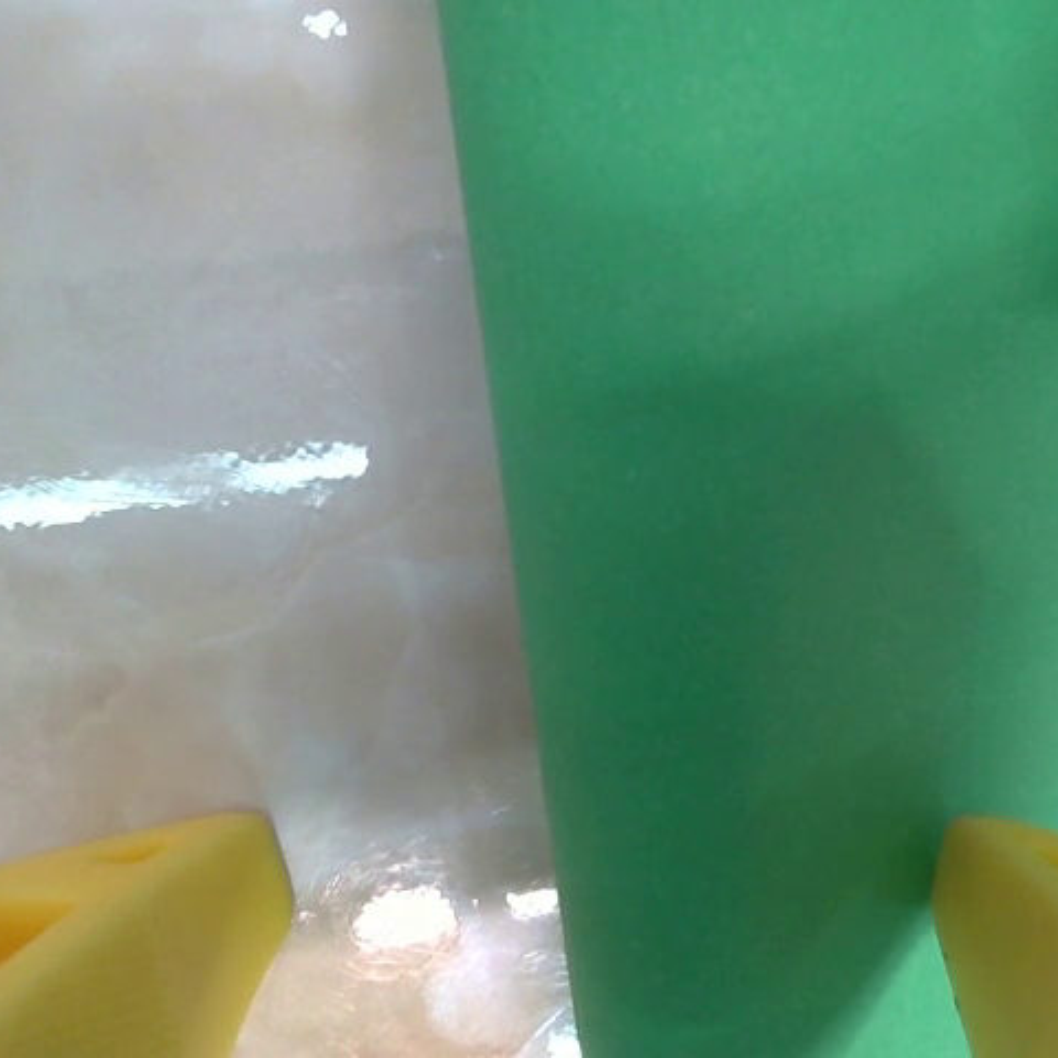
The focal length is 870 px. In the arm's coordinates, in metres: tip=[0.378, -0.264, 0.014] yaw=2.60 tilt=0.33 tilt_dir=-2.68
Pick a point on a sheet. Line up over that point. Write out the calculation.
Sheet: pixel (829, 508)
Going straight down, the gripper lands at: (601, 853)
Offset right in the picture ≈ 0.023 m
Offset up in the picture ≈ 0.038 m
Picture right, in the arm's axes = (cos(yaw), sin(yaw)) = (cos(2.60), sin(2.60)) = (-0.857, 0.516)
Picture up, in the arm's axes = (-sin(yaw), cos(yaw)) = (-0.516, -0.857)
Move = offset right * picture right + offset up * picture up = 0.023 * (-0.857, 0.516) + 0.038 * (-0.516, -0.857) = (-0.039, -0.021) m
Goal = tip + move = (0.378, -0.264) + (-0.039, -0.021) = (0.339, -0.285) m
Distance to move = sqrt((-0.039)^2 + (-0.021)^2) = 0.044 m
Lined up before the move (within 0.02 m)? 0.044 >= 0.02, so no
